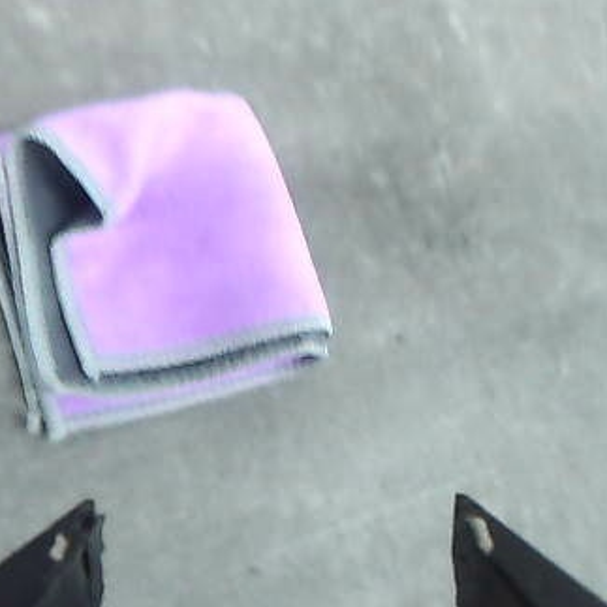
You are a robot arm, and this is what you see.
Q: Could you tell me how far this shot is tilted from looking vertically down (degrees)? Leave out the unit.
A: 37
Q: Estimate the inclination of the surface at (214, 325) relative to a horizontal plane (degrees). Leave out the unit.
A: 6
